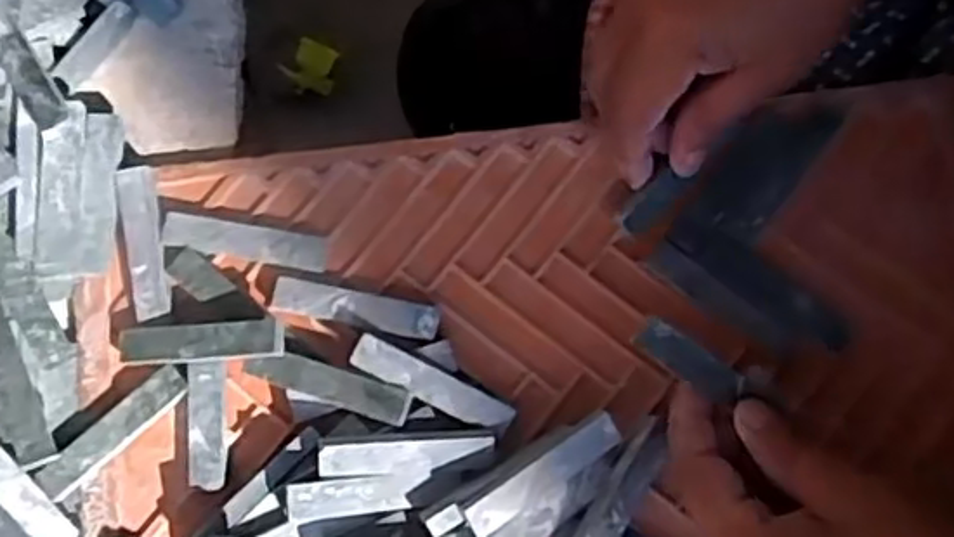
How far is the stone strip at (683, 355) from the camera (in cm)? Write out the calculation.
Edge pixels: (644, 326), (740, 397)
Actual size ≈ 4.1 cm
Apparent size = √((740 − 644)² + (397 − 326)²) = 119 px
Focal length ≈ 1000 px
Distance = focal length × actual size / apparent size = 1000 × 4.1 / 119 = 34.5 cm
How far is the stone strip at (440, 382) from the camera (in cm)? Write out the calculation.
Edge pixels: (355, 345), (509, 424)
Actual size ≈ 6.4 cm
Apparent size = √((509 − 355)² + (424 − 345)²) = 173 px
Distance = focal length × actual size / apparent size = 1000 × 6.4 / 173 = 37.0 cm
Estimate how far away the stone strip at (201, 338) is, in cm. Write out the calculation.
Edge pixels: (118, 347), (284, 336)
Actual size ≈ 6.1 cm
Apparent size = √((284 − 118)² + (347 − 336)²) = 166 px
Distance = focal length × actual size / apparent size = 1000 × 6.1 / 166 = 36.7 cm
